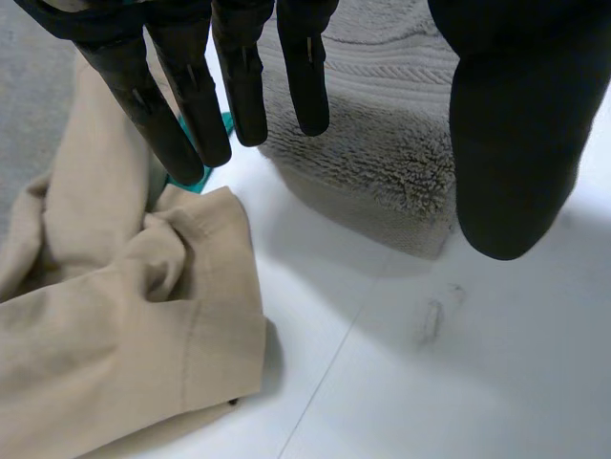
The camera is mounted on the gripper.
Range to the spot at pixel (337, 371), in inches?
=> 6.0 in.
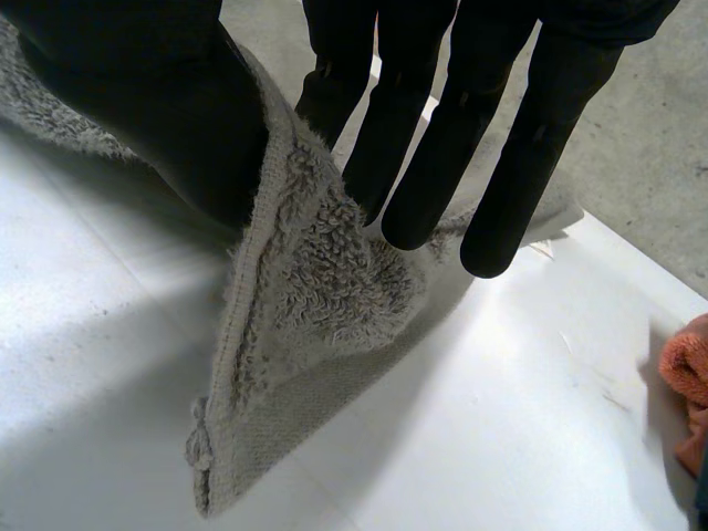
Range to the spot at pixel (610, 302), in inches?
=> 12.6 in.
